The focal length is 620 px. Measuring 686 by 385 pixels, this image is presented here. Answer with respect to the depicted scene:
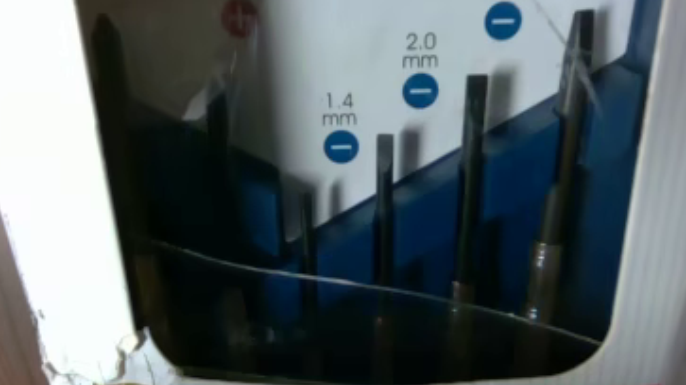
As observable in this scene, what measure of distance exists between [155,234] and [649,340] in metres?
0.055

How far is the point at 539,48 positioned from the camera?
67mm

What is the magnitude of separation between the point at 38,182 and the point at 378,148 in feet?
0.118

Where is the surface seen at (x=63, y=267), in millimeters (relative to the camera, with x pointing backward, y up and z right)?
(-64, -8, -29)

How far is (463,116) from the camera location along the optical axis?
0.230ft

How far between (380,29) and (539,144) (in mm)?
22

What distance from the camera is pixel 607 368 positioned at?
0.212 feet

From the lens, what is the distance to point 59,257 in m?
0.063

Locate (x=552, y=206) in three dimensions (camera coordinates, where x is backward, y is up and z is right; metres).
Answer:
(-0.066, -0.002, 0.023)

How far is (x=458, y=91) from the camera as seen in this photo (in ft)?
0.228

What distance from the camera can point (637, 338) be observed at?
0.064 metres

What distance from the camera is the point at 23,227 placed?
6.3cm

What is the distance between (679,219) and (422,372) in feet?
0.102

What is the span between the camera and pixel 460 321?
0.067 meters

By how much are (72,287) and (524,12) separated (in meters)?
0.056

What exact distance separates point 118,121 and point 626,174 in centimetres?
5.2

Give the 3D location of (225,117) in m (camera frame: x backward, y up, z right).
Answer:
(-0.072, 0.009, -0.013)

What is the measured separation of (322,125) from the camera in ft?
0.236
